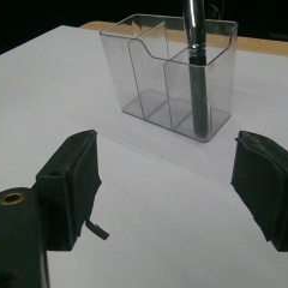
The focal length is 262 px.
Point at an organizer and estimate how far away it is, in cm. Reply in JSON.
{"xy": [171, 75], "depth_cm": 23.7}
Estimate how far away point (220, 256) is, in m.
0.18
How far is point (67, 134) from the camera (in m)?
0.32
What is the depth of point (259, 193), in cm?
8.4
